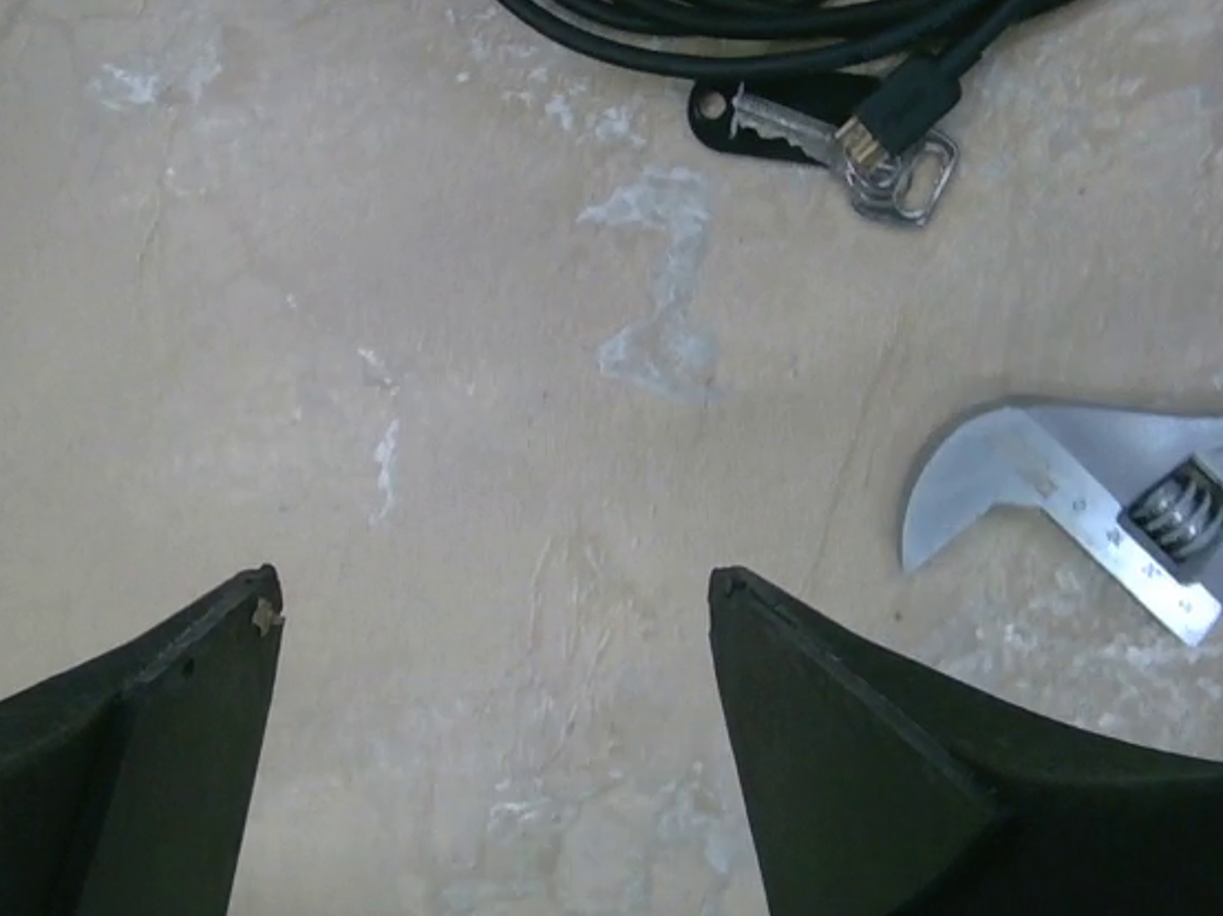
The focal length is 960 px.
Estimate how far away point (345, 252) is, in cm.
26.6
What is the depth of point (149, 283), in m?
0.28
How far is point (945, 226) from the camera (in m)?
0.23
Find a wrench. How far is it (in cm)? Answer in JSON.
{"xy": [1078, 493], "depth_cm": 21.0}
